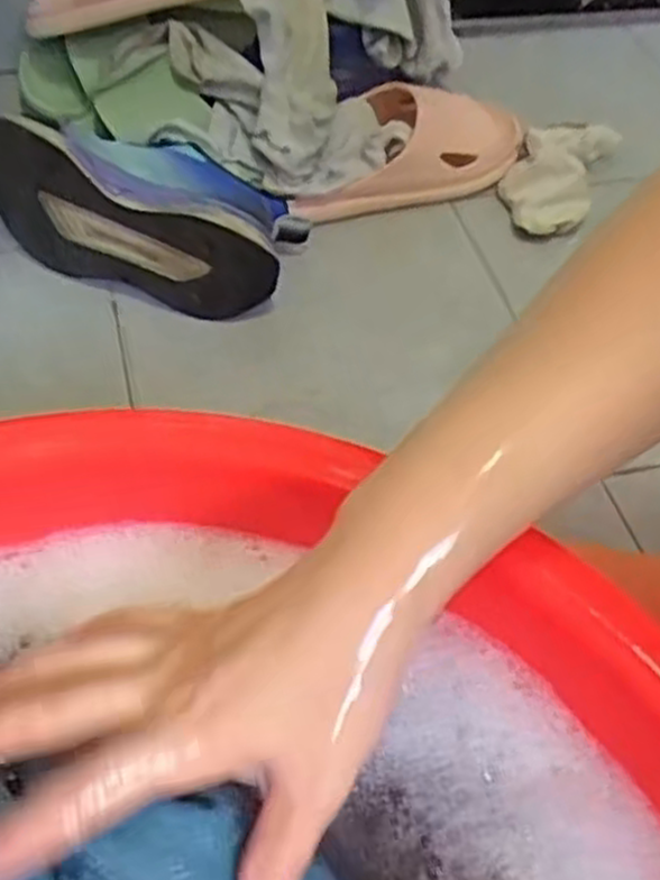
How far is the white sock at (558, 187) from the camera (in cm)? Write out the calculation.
Edges: (587, 123), (530, 237)
True size: about 11.0 cm
Apparent size = sqrt((587 - 530)^2 + (237 - 123)^2) = 127 px
Focal length: about 880 px
Depth = focal length * true size / apparent size = 880 * 11.0 / 127 = 76.2 cm
